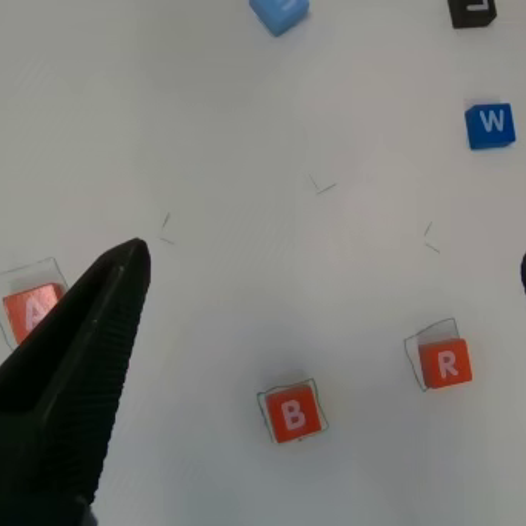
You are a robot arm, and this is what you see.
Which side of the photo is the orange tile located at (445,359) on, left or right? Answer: right
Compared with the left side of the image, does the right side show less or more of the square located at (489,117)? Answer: more
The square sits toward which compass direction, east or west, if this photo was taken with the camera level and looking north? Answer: east
